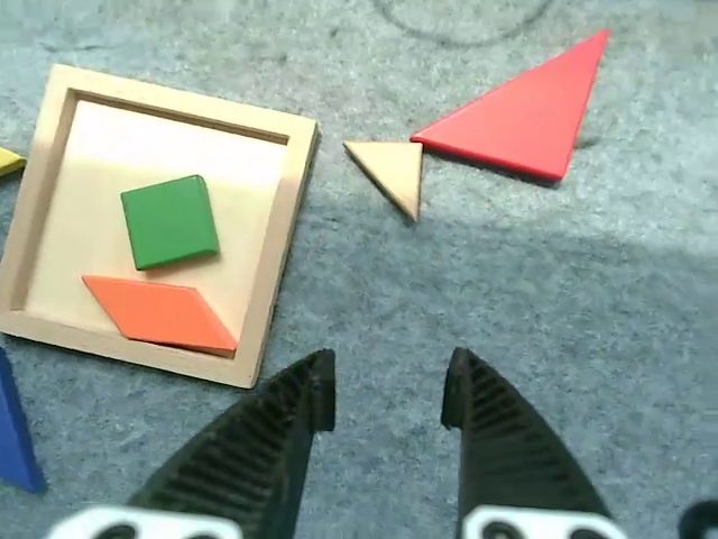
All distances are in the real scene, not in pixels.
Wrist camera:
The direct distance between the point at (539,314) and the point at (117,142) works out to 20.4 cm.
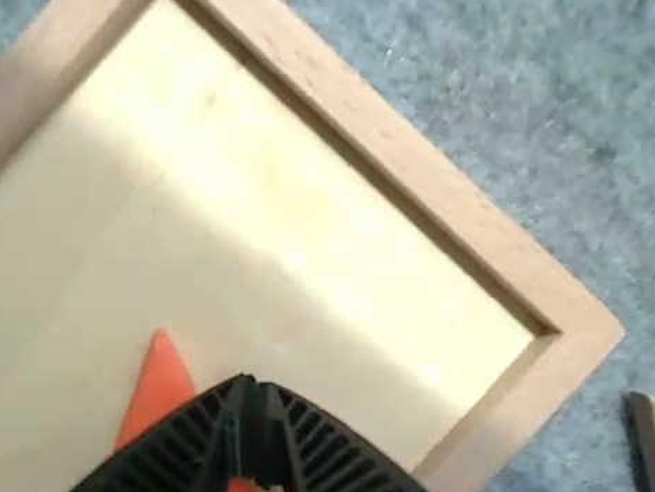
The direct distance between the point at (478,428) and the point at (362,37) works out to 8.0 cm.
